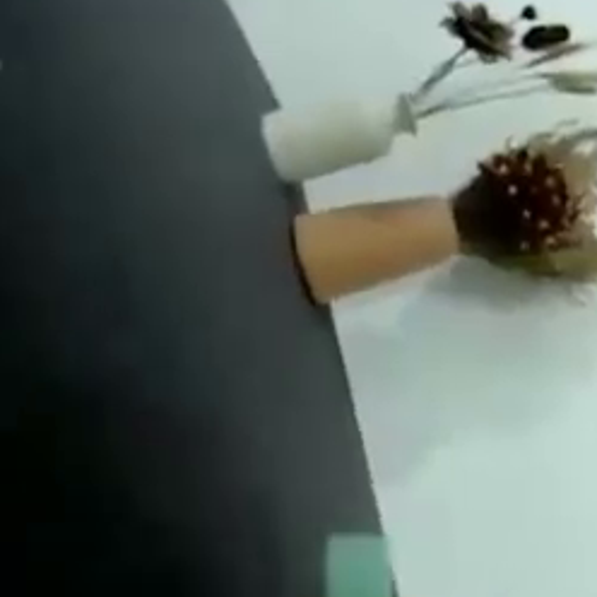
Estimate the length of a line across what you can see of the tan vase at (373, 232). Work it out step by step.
True size ≈ 6.9 cm
Opposite edges: (367, 206), (386, 281)
Apparent size = sqrt((386 - 367)^2 + (281 - 206)^2) = 77 px
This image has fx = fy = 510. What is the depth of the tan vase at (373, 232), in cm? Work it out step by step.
Depth = focal length * true size / apparent size = 510 * 6.9 / 77 = 45.7 cm
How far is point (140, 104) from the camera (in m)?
0.167
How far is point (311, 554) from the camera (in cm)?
25.9
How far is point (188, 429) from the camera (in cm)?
16.4
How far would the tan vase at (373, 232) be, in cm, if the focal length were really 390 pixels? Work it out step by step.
Depth = focal length * true size / apparent size = 390 * 6.9 / 77 = 34.9 cm
